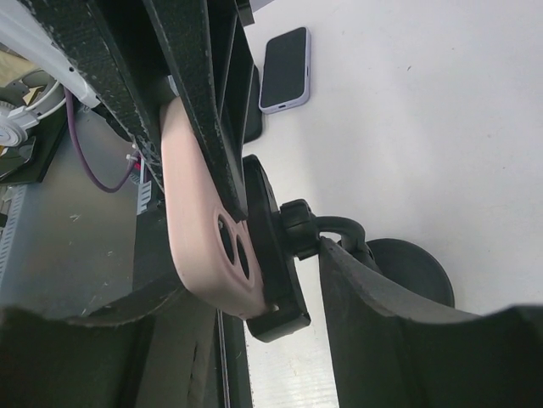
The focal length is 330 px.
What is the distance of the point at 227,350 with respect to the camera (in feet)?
1.204

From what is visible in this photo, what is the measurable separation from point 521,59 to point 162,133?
1.342 ft

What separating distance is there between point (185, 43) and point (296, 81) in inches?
15.75

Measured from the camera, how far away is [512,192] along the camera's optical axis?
303 mm

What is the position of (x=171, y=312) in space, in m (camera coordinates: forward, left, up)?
(0.083, 0.025, -0.026)

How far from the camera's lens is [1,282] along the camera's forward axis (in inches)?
24.07

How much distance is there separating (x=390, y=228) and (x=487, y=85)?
7.47 inches

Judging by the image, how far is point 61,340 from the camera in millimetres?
44

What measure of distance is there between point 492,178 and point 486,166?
0.015 meters

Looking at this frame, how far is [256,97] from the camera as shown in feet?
1.629

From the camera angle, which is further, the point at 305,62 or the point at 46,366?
the point at 305,62

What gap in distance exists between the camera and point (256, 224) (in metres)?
0.148

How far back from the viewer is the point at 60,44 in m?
0.094

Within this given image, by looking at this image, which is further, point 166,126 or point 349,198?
point 349,198

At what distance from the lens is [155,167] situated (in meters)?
0.113

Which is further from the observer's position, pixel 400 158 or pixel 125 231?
pixel 125 231

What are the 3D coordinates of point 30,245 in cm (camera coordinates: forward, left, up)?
(62.2, 46.0, -7.0)

